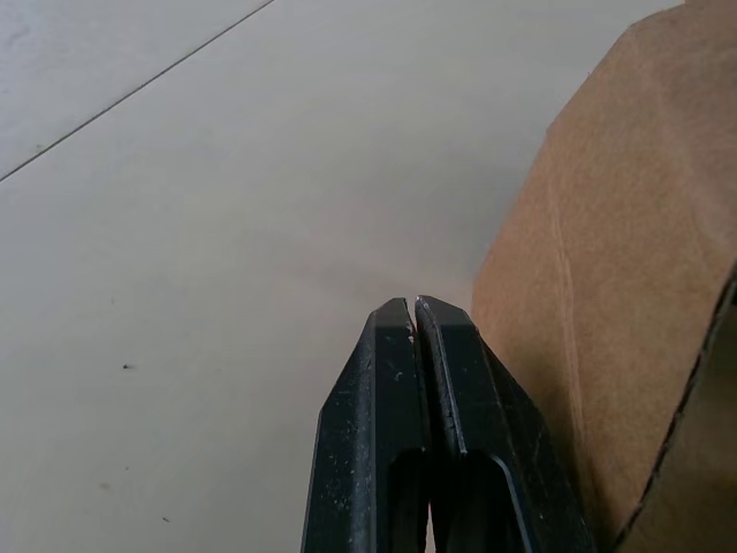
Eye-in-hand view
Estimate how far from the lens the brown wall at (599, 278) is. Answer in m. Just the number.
0.071

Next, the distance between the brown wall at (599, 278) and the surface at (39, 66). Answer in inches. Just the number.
8.0

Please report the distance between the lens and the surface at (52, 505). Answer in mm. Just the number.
91

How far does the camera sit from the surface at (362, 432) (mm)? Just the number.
61

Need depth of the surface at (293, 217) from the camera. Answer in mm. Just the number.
150

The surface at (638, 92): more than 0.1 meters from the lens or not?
No.

